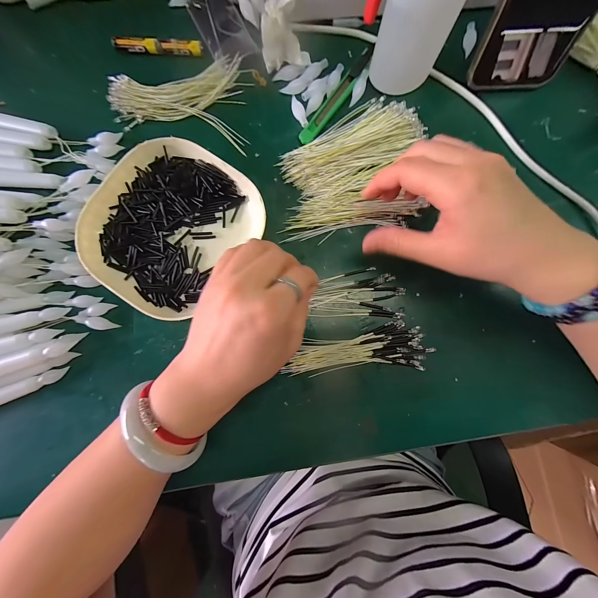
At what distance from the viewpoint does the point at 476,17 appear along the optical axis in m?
0.239

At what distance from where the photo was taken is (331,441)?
0.211 meters

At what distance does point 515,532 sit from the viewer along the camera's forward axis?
0.691 feet

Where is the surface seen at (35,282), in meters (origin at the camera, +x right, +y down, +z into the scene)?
(-0.226, -0.014, 0.218)

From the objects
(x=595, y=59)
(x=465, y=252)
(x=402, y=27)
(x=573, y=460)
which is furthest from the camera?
(x=573, y=460)

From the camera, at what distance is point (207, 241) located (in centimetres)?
23.0

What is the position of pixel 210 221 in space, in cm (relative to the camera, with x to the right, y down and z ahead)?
(-8.1, -7.1, 23.1)

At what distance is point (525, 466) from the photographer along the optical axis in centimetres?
71.2

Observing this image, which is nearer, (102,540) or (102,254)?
(102,540)

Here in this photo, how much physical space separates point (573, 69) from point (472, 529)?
438 mm

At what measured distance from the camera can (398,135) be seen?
22.7 centimetres

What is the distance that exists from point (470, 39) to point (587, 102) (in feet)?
0.412

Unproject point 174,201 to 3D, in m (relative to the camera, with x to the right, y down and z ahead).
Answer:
(-0.110, -0.086, 0.224)

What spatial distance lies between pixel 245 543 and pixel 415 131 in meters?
0.503

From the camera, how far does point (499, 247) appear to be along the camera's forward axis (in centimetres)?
14.9

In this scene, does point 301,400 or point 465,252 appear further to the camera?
point 301,400

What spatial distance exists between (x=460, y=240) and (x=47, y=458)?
368 millimetres

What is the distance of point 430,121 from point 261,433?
0.328 metres

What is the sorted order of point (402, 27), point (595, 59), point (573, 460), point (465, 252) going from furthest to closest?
point (573, 460), point (595, 59), point (402, 27), point (465, 252)

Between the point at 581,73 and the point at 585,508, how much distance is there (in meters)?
0.834

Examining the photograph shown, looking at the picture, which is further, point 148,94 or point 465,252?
point 148,94

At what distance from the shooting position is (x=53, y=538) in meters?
0.154

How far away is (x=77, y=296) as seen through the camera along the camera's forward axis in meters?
0.222
